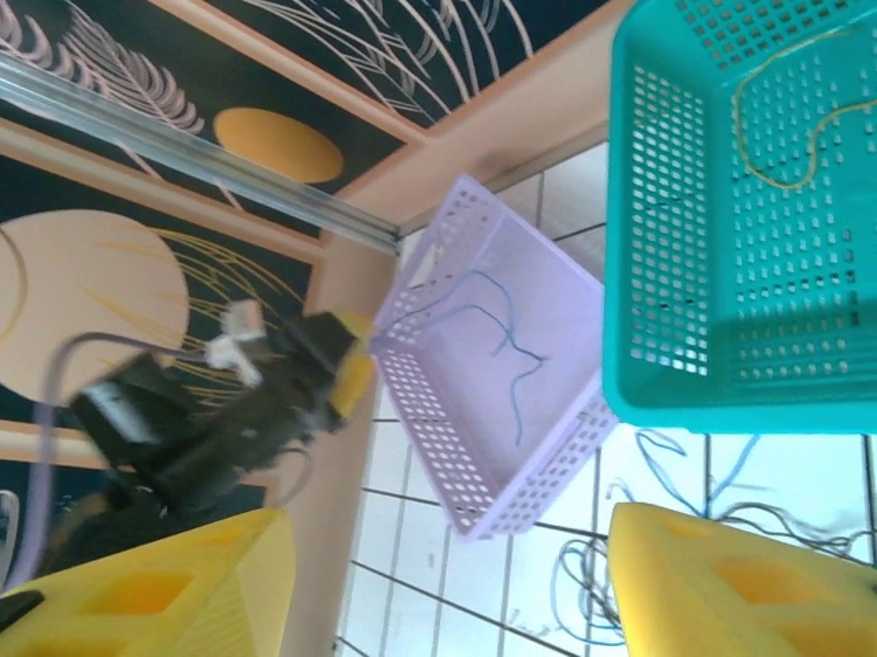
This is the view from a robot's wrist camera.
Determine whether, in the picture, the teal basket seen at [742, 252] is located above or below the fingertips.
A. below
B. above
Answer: B
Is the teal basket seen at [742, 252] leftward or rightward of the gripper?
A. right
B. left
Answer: A
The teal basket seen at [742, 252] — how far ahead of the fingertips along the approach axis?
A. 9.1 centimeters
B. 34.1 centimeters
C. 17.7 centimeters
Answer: B
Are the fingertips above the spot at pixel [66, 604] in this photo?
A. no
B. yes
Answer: B
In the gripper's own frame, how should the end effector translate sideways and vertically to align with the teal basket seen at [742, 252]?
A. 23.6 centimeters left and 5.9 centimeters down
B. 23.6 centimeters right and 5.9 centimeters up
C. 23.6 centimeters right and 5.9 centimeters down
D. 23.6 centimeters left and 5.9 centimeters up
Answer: C
